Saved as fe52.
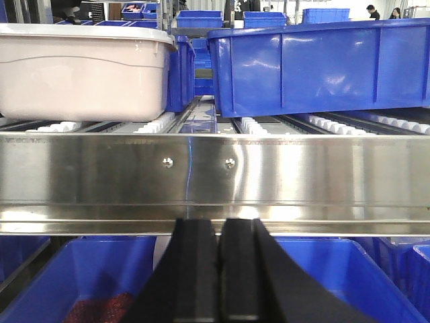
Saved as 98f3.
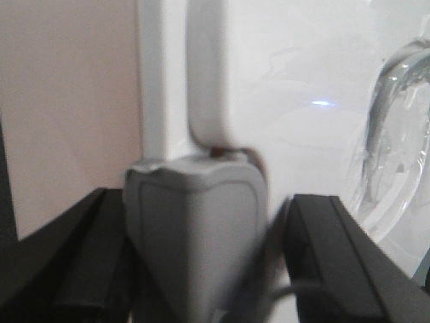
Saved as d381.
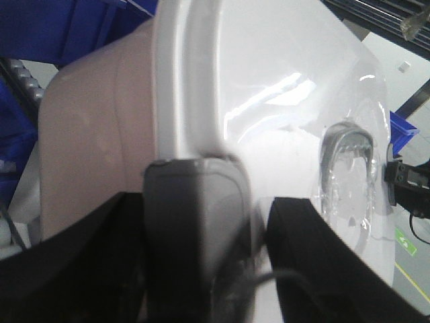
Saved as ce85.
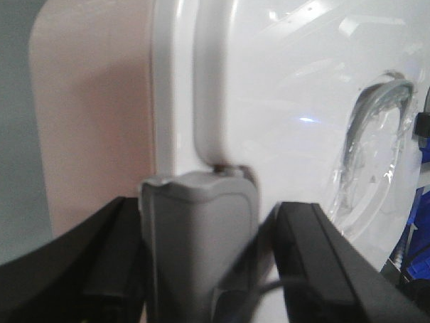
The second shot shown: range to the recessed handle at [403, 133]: 0.202 meters.
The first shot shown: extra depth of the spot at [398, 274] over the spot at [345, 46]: 0.142 meters.
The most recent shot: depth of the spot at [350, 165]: 0.177 meters.
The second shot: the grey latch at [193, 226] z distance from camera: 0.087 meters.
